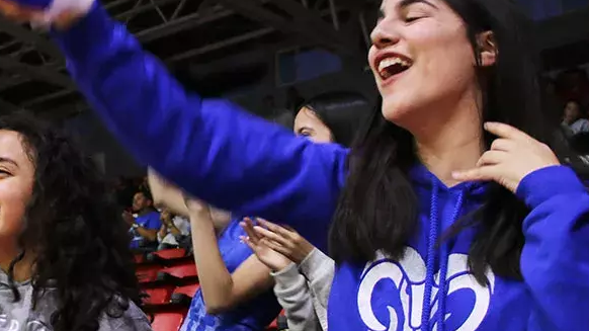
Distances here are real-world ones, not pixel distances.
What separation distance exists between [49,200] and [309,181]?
1.87 ft

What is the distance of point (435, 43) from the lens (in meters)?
1.29

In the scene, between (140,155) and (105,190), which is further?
(105,190)

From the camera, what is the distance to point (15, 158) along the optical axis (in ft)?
5.80

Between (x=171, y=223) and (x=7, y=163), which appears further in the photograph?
(x=171, y=223)

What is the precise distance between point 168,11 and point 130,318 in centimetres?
1212

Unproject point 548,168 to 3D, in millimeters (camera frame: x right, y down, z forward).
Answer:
(255, 3, 1160)

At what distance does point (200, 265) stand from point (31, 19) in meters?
1.43

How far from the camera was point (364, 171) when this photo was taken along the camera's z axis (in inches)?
51.9

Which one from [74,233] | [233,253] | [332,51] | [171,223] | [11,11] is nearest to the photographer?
[11,11]

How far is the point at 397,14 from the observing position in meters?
1.32

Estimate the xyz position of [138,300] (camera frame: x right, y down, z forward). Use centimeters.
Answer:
(-25, 22, 176)

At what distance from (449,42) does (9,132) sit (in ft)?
2.76

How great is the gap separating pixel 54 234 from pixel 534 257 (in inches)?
34.0

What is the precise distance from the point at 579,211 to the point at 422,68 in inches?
10.6

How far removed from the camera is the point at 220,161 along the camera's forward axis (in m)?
1.26

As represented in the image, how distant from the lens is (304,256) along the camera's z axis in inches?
70.2

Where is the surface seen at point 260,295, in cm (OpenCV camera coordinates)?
(-8, 31, 260)

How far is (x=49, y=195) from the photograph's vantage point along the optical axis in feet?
5.70

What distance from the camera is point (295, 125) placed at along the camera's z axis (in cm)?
241

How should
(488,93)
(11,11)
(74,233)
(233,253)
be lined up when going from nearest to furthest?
(11,11) → (488,93) → (74,233) → (233,253)

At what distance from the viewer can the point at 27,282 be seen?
5.56ft

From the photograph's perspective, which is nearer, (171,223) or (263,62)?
(171,223)
